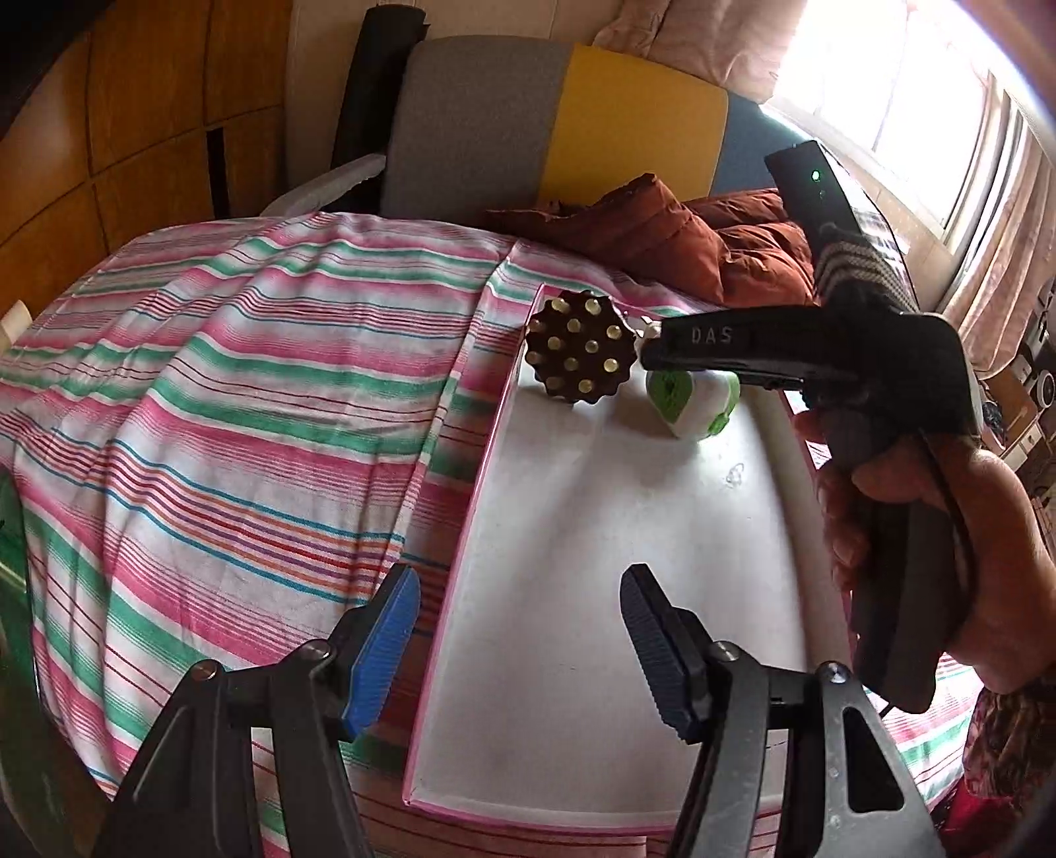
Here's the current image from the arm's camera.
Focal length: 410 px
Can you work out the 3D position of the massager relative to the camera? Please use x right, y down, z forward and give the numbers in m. (0.034, -0.061, 0.211)
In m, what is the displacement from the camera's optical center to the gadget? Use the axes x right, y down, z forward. (0.095, -0.031, 0.205)
